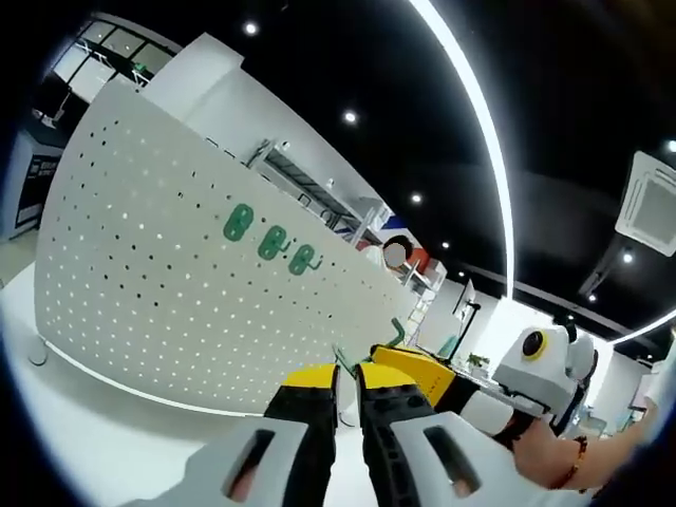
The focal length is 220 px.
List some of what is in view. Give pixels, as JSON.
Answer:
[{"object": "white tabletop", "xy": [95, 433]}, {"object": "white perforated mounting plate", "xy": [148, 296]}]

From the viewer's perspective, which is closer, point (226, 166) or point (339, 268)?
point (226, 166)

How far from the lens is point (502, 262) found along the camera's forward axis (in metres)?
3.819

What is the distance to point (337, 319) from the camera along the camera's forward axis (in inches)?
14.93

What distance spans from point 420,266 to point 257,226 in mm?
4971

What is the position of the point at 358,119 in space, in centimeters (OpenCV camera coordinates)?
(20.8, -187.2, 258.9)

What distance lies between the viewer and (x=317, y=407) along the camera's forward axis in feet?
0.230

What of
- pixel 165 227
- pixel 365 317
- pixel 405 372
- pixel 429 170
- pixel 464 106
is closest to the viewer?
pixel 405 372

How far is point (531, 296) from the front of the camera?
3.883 metres

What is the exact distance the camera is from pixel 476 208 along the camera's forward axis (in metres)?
2.974

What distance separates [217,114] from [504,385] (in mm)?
2907

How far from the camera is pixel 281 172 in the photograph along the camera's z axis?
2.493 m

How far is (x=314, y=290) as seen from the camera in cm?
33.2

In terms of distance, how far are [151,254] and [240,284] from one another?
0.396ft

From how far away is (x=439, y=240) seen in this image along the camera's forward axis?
4646 mm

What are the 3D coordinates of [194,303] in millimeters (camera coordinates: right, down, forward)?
(-182, 55, 227)

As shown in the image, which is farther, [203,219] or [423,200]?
[423,200]

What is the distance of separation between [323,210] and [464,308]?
220.3 centimetres
